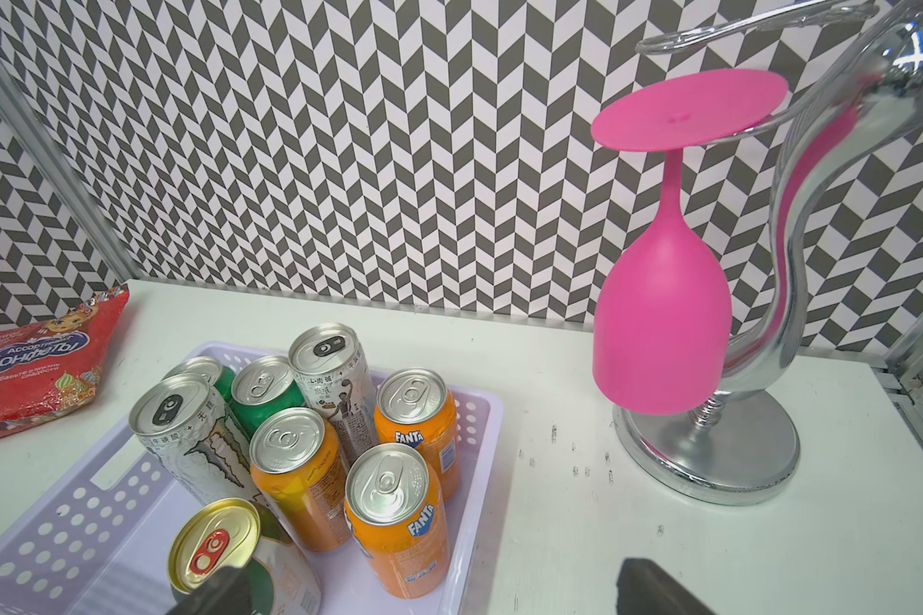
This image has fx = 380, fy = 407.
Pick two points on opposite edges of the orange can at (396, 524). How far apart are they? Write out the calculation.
Actual size ≈ 11.8 cm
Edges: (383, 444), (409, 598)
Size in pixels = √((409 − 383)² + (598 − 444)²) = 156 px
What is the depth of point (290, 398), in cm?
31.4
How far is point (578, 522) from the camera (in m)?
0.330
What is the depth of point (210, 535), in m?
0.235
